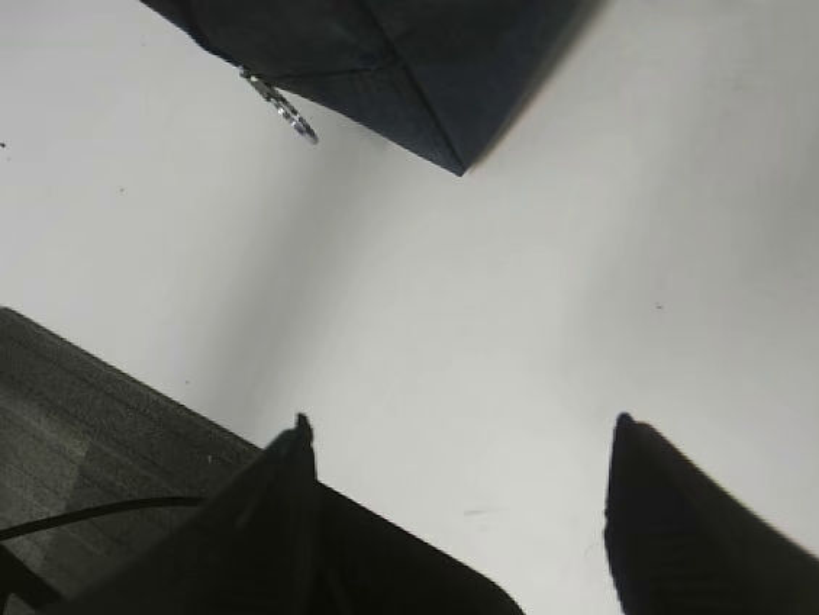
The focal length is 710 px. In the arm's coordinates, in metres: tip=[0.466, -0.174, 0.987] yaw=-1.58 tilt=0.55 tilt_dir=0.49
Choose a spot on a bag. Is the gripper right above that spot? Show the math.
Bag: at (432, 73)
Going straight down, the gripper lands at: (582, 400)
Gap right in the image ~ -0.044 m
Gap up in the image ~ 0.124 m
Image right, in the arm's axes = (cos(yaw), sin(yaw)) = (cos(-1.58), sin(-1.58)) = (-0.009, -1.000)
Image up, in the arm's axes = (-sin(yaw), cos(yaw)) = (1.000, -0.009)
Move = gap right * image right + gap up * image up = -0.044 * (-0.009, -1.000) + 0.124 * (1.000, -0.009) = (0.124, 0.043) m
Goal = tip + move = (0.466, -0.174) + (0.124, 0.043) = (0.590, -0.131) m
Distance to move = sqrt(0.124**2 + 0.043**2) = 0.131 m
Lined up (within 0.02 m)? 0.131 >= 0.02, so no
